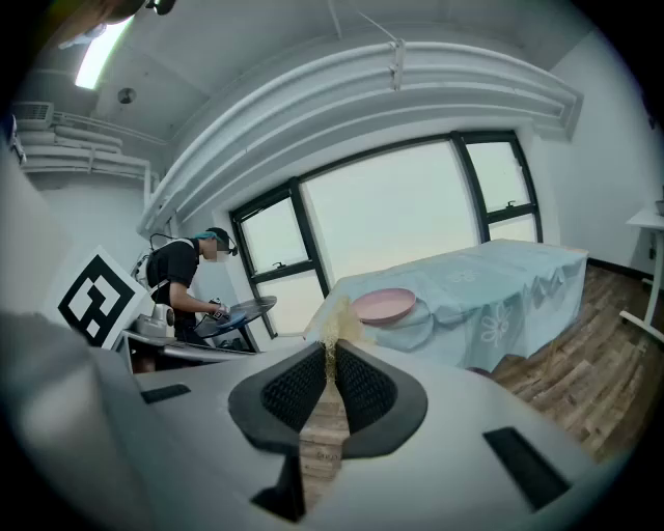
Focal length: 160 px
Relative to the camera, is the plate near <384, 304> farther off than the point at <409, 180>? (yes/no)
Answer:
No
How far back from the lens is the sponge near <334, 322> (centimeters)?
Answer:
10.9
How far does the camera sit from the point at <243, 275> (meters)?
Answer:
1.728
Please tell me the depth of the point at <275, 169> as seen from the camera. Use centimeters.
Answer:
120.1
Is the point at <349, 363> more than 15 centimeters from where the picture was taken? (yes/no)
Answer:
No
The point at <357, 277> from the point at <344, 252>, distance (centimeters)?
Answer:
49.0
